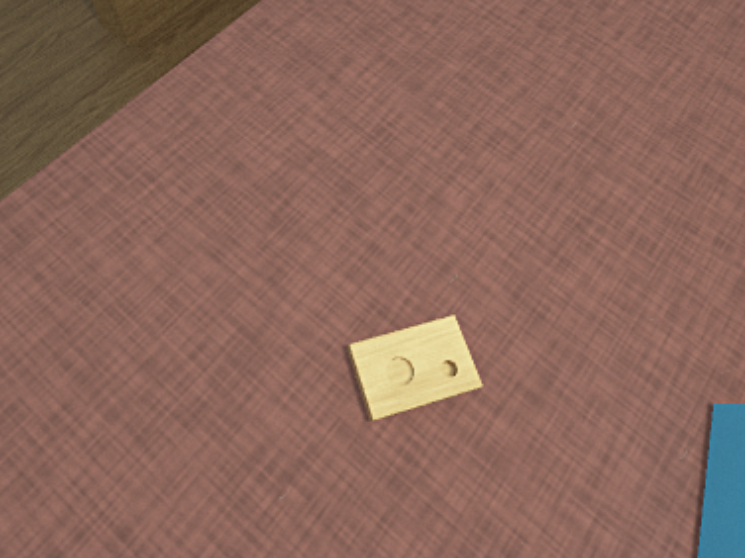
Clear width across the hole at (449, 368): 1 cm
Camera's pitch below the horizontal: 68°
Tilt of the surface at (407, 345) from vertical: 90°
